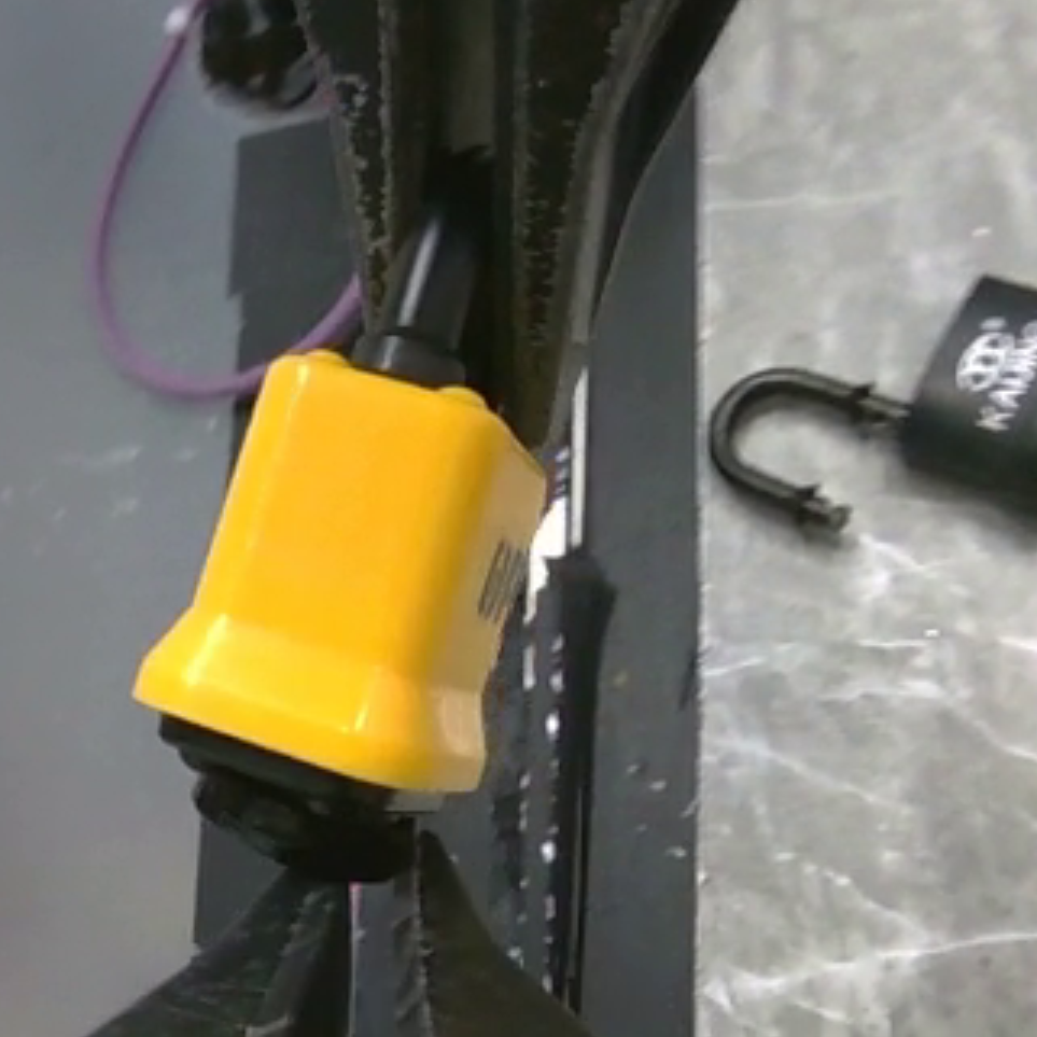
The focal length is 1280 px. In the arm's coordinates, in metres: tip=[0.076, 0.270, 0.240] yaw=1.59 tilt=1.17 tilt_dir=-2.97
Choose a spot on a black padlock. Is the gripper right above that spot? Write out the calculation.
Black padlock: at (1009, 421)
Going straight down, the gripper lands at: (372, 861)
Gap right in the picture ≈ 0.100 m
Gap up in the picture ≈ 0.140 m
Picture right, in the arm's axes = (cos(yaw), sin(yaw)) = (cos(1.59), sin(1.59)) = (-0.019, 1.000)
Picture up, in the arm's axes = (-sin(yaw), cos(yaw)) = (-1.000, -0.019)
Move = gap right × picture right + gap up × picture up = 0.100 × (-0.019, 1.000) + 0.140 × (-1.000, -0.019) = (-0.142, 0.097) m
Goal = tip + move = (0.076, 0.270) + (-0.142, 0.097) = (-0.066, 0.367) m
Distance to move = √((-0.142)² + 0.097²) = 0.172 m
Lined up (within 0.02 m)? 0.172 ≥ 0.02, so no
